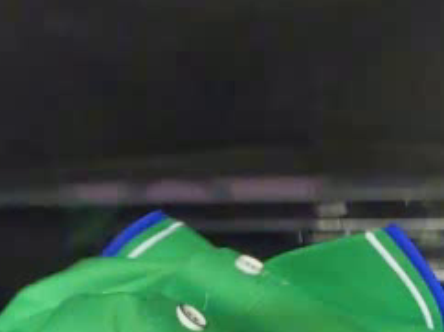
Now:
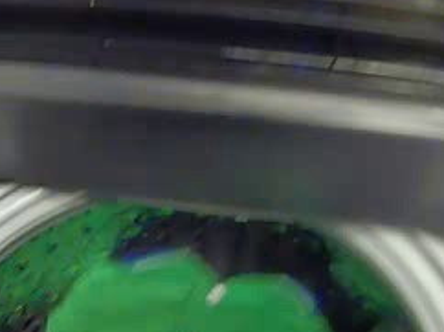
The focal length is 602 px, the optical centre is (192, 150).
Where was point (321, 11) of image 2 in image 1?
out of view
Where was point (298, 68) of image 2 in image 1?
out of view
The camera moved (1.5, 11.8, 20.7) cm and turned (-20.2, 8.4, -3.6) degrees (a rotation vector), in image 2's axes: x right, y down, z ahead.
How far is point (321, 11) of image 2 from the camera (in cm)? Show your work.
Match in image 1: out of view, so can't triangulate
Depth: about 19.5 cm
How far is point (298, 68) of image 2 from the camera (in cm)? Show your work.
Match in image 1: out of view, so can't triangulate
Depth: about 21.0 cm
